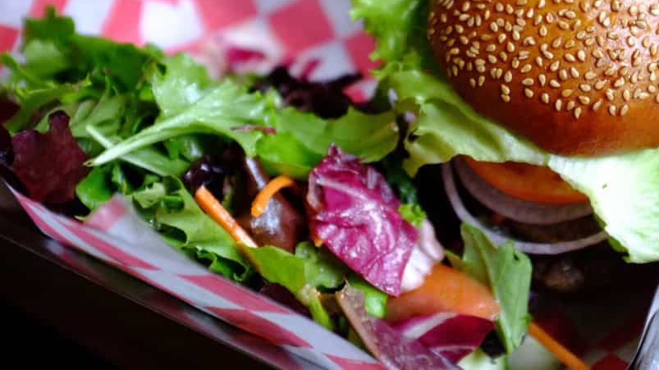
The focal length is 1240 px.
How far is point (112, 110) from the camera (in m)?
0.442
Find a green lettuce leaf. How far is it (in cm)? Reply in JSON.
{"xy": [642, 179], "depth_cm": 42.0}
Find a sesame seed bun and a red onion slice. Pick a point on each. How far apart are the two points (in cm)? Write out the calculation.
Sesame seed bun: at (580, 25), depth ≈ 40.5 cm
Red onion slice: at (501, 238), depth ≈ 45.3 cm
Offset across the image ≈ 8.0 cm
Depth offset = 45.3 − 40.5 = 4.8 cm
Distance = √(offset across the image² + depth offset²) = √(8.0² + 4.8²) = 9.3 cm
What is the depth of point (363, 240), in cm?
42.3
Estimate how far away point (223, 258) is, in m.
0.414
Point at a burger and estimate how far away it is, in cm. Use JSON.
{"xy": [592, 88], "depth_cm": 40.1}
